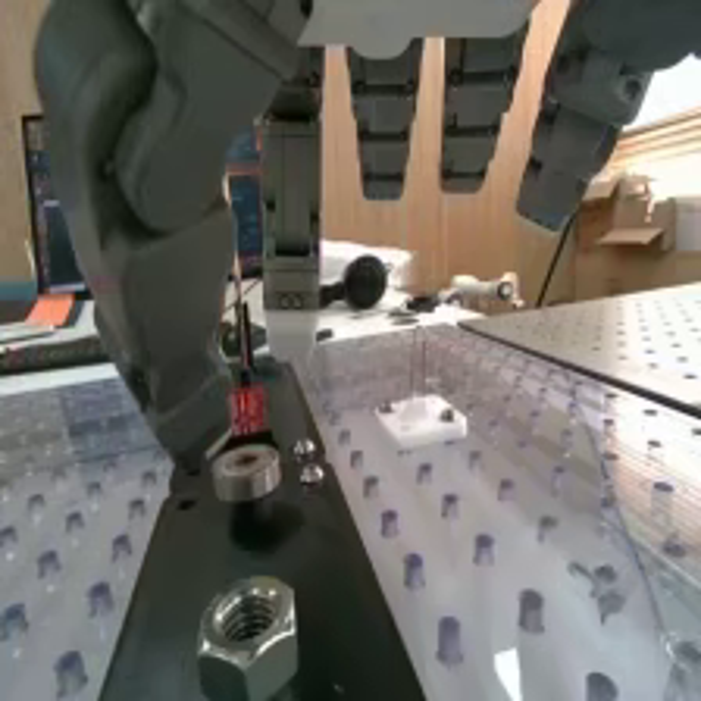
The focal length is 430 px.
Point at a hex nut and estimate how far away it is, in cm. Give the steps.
Position in the image: (245, 643)
Edge pixels: (198, 638), (295, 638)
Apparent span = 295 - 198 = 97 px
Actual span ~ 1.9 cm
Depth = focal length * actual span / apparent span = 430 * 1.9 / 97 = 8.4 cm
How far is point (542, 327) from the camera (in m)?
0.418
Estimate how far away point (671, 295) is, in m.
0.488
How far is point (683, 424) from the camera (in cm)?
20.1
